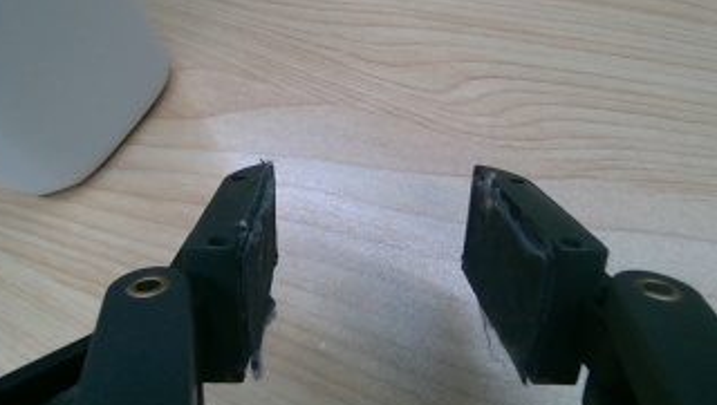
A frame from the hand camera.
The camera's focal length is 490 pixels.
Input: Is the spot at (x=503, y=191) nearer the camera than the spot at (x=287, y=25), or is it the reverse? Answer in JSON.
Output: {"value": "spot at (x=503, y=191)"}
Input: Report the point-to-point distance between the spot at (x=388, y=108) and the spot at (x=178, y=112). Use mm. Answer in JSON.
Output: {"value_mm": 71}
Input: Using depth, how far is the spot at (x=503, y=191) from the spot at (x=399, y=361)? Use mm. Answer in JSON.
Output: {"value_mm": 53}
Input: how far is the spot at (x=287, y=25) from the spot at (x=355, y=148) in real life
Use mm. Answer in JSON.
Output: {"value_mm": 63}
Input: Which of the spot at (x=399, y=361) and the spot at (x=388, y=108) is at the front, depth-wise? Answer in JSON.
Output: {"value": "spot at (x=399, y=361)"}
